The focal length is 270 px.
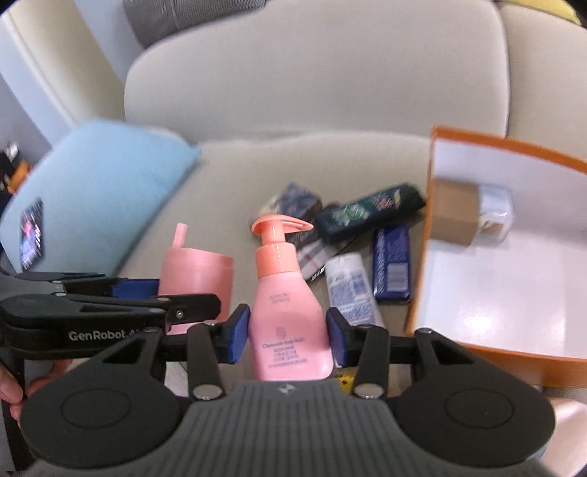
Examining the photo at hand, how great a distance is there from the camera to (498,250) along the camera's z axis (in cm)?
25.2

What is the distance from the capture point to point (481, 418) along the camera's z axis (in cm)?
4.0

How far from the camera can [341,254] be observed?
1.093 feet

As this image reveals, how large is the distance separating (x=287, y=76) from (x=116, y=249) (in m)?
0.447

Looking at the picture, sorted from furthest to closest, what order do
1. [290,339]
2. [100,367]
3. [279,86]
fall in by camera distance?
1. [279,86]
2. [290,339]
3. [100,367]

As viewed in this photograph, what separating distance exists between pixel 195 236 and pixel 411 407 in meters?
0.444

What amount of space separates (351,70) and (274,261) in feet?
1.346

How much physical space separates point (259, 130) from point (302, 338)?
52.4 centimetres

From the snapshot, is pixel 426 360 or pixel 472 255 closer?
pixel 426 360

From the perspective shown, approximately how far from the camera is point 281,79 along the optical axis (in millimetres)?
449

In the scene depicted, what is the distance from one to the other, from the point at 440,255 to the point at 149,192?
0.501 metres

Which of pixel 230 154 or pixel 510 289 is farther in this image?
pixel 230 154

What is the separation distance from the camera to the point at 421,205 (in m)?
0.312

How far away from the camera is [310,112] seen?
478 millimetres

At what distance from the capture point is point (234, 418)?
0.047 meters

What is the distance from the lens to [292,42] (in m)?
0.386

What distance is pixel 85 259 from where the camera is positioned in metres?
0.376

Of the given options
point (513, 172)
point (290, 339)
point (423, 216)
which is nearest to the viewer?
point (290, 339)

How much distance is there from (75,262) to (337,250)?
0.433 metres

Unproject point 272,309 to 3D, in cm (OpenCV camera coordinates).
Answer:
(-1.0, 3.0, 12.9)

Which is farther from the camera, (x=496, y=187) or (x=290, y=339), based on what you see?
(x=496, y=187)

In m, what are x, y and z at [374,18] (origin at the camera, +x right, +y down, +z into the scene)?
(0.131, -0.366, 0.310)

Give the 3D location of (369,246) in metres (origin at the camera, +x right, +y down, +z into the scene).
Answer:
(0.093, -0.001, 0.327)
